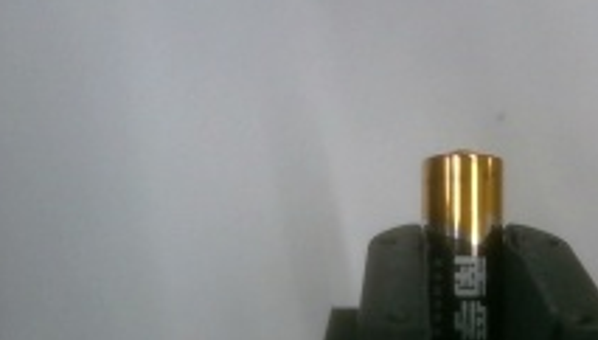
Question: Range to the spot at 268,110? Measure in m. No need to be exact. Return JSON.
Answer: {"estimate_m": 0.18}

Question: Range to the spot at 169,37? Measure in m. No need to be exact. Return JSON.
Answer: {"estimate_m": 0.19}

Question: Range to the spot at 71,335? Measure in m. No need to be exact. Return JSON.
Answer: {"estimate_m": 0.16}

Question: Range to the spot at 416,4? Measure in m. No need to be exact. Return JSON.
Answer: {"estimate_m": 0.19}

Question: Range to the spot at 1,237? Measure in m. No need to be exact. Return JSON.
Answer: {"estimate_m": 0.17}

